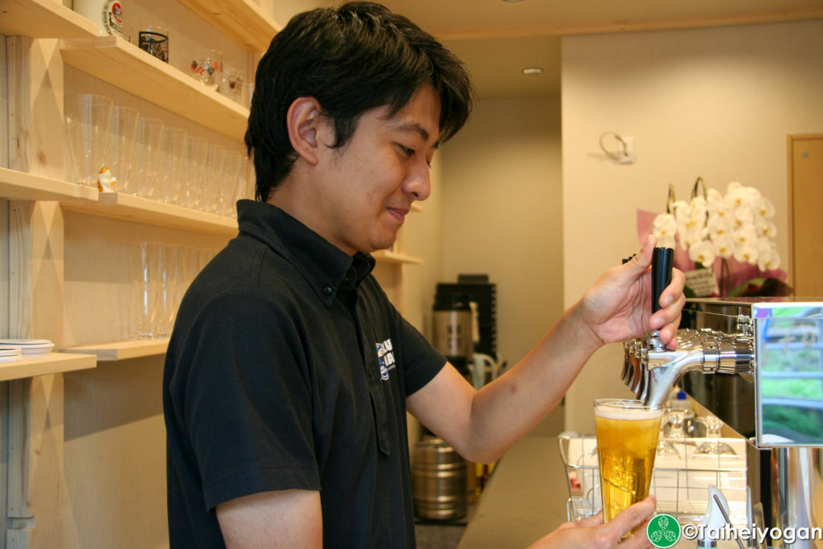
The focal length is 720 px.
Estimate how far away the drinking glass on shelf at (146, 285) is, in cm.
170.7
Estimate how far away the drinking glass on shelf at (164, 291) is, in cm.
172.9
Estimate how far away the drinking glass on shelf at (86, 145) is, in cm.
147.6
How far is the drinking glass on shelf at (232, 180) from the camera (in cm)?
198.4
